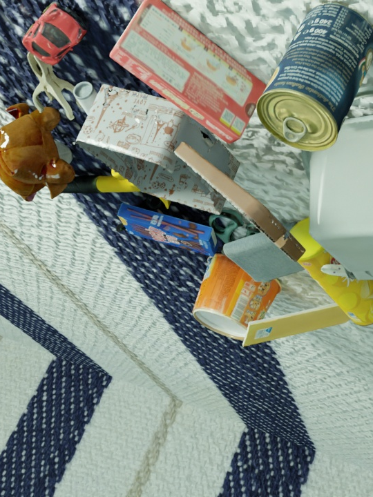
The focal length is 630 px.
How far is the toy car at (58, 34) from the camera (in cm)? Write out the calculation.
Edges: (72, 15), (36, 56)
Physical span ≈ 6.3 cm
Span in the image = √((72 − 36)² + (56 − 15)²) = 55 px
Distance from the camera = focal length × physical span ÷ span in the image = 630 × 6.3 ÷ 55 = 72.2 cm
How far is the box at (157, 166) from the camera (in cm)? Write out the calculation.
Edges: (75, 87), (304, 250)
Physical span ≈ 33.5 cm
Span in the image = √((304 − 75)² + (250 − 87)²) = 281 px
Distance from the camera = focal length × physical span ÷ span in the image = 630 × 33.5 ÷ 281 = 75.1 cm
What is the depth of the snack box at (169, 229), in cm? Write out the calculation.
Edges: (117, 216), (221, 245)
Physical span ≈ 17.8 cm
Span in the image = √((221 − 117)² + (245 − 216)²) = 108 px
Distance from the camera = focal length × physical span ÷ span in the image = 630 × 17.8 ÷ 108 = 103.8 cm
